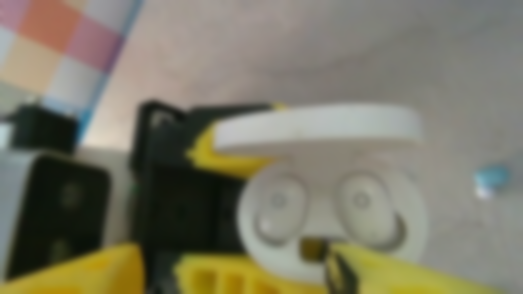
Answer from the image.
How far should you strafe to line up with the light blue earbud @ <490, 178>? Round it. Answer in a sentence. Seen from the wrist camera, the light blue earbud @ <490, 178> is offset from the fingertips by 8 inches right.
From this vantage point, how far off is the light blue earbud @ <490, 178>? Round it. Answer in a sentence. From the lens, the light blue earbud @ <490, 178> is about 11 inches away.
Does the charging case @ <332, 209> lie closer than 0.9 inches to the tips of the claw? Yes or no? No
